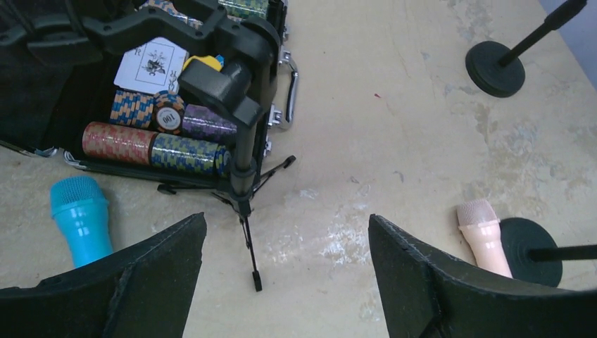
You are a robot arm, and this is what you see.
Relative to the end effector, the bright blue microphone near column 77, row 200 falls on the left.
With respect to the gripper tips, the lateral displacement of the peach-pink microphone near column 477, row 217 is 23.3cm to the right.
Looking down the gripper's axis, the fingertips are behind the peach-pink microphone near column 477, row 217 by 13.2cm.
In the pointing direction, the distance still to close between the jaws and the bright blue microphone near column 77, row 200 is 9.6cm.
